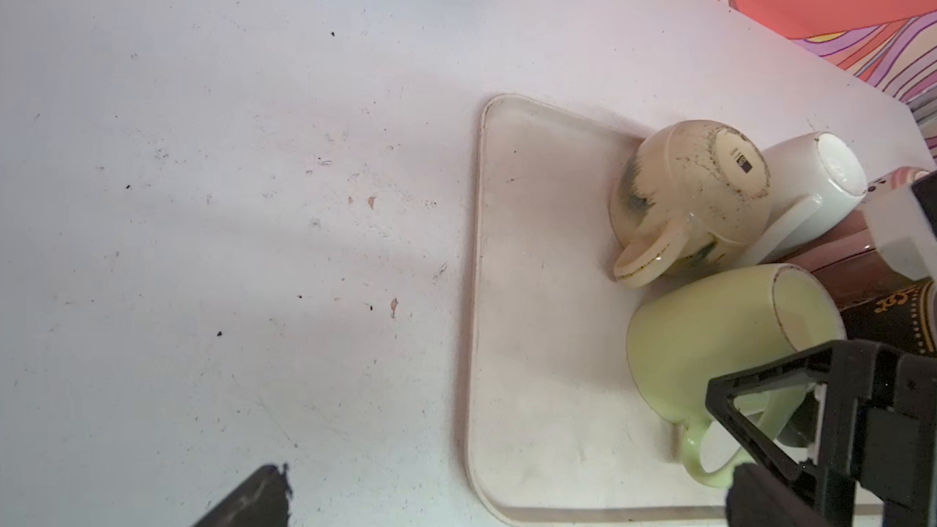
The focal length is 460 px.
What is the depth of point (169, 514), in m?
0.19
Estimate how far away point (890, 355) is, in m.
0.17
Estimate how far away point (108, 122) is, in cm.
23.5
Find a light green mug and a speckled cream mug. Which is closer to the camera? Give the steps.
Light green mug: at (744, 316), depth: about 24.4 cm
Speckled cream mug: at (690, 194), depth: about 28.9 cm
Depths: 24.4 < 28.9
Answer: light green mug
